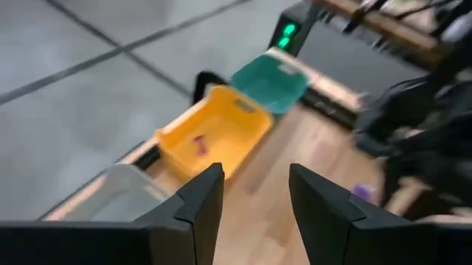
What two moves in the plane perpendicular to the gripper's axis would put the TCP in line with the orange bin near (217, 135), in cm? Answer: 5.5cm to the left; 11.9cm down
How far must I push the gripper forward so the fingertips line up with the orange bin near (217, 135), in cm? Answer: 38.0cm
